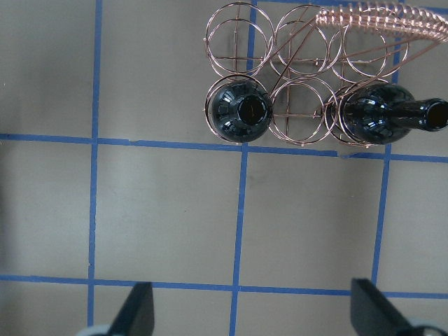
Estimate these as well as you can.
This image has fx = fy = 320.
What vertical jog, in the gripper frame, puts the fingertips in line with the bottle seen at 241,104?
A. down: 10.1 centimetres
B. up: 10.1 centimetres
B.
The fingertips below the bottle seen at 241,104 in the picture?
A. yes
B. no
A.
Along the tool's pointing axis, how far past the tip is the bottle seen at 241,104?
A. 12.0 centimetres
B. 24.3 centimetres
A.
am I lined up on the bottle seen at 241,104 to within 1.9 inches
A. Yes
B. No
B.
